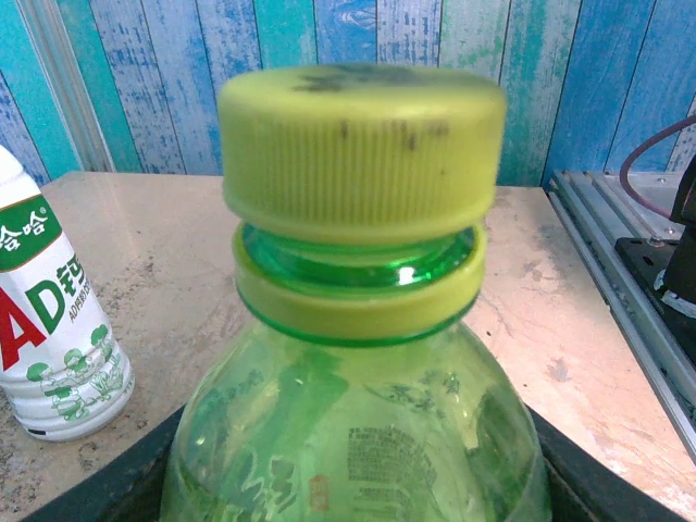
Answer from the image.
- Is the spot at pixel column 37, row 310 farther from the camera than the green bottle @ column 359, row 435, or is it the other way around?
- That would be the spot at pixel column 37, row 310.
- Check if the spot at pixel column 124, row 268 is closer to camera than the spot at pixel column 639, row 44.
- Yep.
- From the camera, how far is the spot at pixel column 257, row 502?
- Maybe 6.1 centimetres.
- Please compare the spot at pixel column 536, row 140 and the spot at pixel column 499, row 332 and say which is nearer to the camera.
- That's the spot at pixel column 499, row 332.
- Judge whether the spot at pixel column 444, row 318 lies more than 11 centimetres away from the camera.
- Nope.
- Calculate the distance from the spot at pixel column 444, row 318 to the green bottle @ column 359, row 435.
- Roughly 2.1 centimetres in a straight line.
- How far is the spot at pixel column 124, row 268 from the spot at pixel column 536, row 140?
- 54.6 centimetres or so.
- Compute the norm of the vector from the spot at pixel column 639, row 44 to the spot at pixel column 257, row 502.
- My estimate is 65.2 centimetres.
